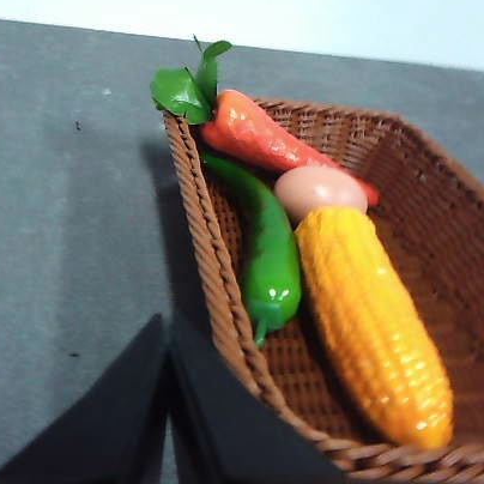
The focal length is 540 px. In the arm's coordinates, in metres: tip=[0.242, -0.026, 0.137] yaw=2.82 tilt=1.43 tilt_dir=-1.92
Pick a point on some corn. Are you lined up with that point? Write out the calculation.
Corn: pixel (371, 322)
Where the gripper would land if it went straight down: below the picture
Gap right in the picture ≈ 0.099 m
Gap up in the picture ≈ 0.089 m
Picture right, in the arm's axes = (cos(yaw), sin(yaw)) = (cos(2.82), sin(2.82)) = (-0.949, 0.316)
Picture up, in the arm's axes = (-sin(yaw), cos(yaw)) = (-0.316, -0.949)
Move = gap right × picture right + gap up × picture up = 0.099 × (-0.949, 0.316) + 0.089 × (-0.316, -0.949) = (-0.122, -0.053) m
Target = tip + move = (0.242, -0.026) + (-0.122, -0.053) = (0.120, -0.079) m
Distance to move = √((-0.122)² + (-0.053)²) = 0.133 m
Lined up (within 0.02 m)? 0.133 ≥ 0.02, so no
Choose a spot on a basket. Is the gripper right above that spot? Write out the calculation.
Basket: pixel (447, 221)
Where the gripper would land if it went straight down: below the picture
Gap right in the picture ≈ 0.190 m
Gap up in the picture ≈ 0.202 m
Picture right, in the arm's axes = (cos(yaw), sin(yaw)) = (cos(2.82), sin(2.82)) = (-0.949, 0.316)
Picture up, in the arm's axes = (-sin(yaw), cos(yaw)) = (-0.316, -0.949)
Move = gap right × picture right + gap up × picture up = 0.190 × (-0.949, 0.316) + 0.202 × (-0.316, -0.949) = (-0.244, -0.132) m
Target = tip + move = (0.242, -0.026) + (-0.244, -0.132) = (-0.002, -0.158) m
Distance to move = √((-0.244)² + (-0.132)²) = 0.277 m
Lined up (within 0.02 m)? 0.277 ≥ 0.02, so no
